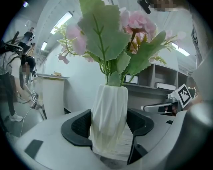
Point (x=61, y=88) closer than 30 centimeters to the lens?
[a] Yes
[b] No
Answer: [b] No
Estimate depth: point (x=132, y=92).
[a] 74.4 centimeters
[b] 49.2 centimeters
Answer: [b] 49.2 centimeters
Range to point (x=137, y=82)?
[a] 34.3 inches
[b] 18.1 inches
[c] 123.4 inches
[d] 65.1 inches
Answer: [b] 18.1 inches
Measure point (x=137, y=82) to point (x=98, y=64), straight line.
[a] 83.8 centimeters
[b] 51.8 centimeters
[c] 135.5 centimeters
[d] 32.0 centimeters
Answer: [b] 51.8 centimeters
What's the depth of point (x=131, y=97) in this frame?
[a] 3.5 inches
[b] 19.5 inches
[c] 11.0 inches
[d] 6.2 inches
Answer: [b] 19.5 inches
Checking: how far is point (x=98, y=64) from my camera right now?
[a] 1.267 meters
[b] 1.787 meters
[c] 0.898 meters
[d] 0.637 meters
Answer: [d] 0.637 meters
